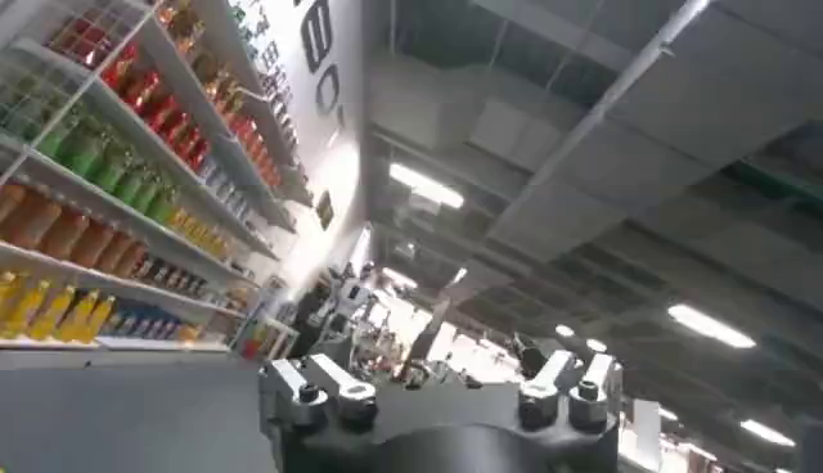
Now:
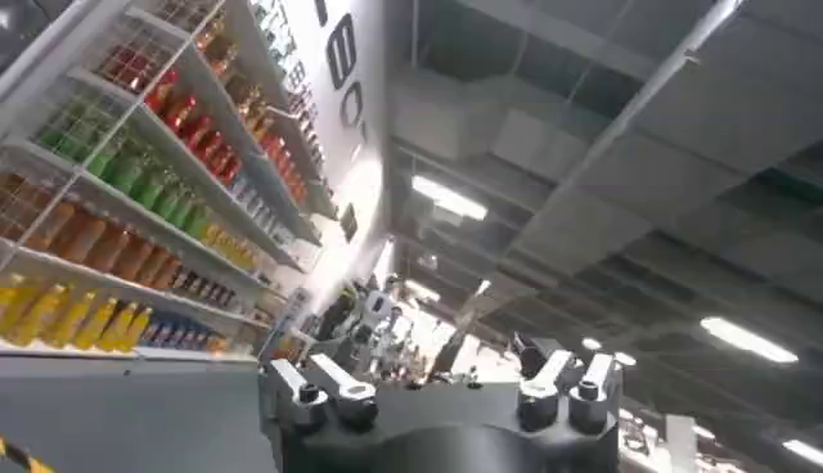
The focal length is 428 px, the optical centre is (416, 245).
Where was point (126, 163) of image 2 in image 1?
[82, 143]
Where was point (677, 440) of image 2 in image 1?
[643, 422]
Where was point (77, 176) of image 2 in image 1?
[26, 156]
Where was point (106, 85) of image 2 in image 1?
[57, 58]
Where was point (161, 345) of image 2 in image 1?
[126, 334]
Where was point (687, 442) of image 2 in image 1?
[652, 424]
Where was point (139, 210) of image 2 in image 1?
[98, 193]
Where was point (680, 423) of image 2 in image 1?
[647, 406]
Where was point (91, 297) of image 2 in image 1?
[47, 285]
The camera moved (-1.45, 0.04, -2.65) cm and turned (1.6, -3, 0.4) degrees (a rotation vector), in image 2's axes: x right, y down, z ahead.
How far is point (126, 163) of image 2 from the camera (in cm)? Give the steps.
Match in image 1: (82, 143)
Lens distortion: small
With the camera's turn undone = (82, 143) rotated by (-1.6, 3, -0.4) degrees = (118, 161)
Shift in x = 118 - 126 = -8 px, too small to triangulate
Depth ~ 171.9 cm
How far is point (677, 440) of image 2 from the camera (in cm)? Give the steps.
Match in image 1: (643, 422)
Lens distortion: small
With the camera's turn undone = (643, 422) rotated by (-1.6, 3, -0.4) degrees = (677, 440)
Shift in x = 677 - 677 = 0 px, too small to triangulate
Depth ~ 160.4 cm
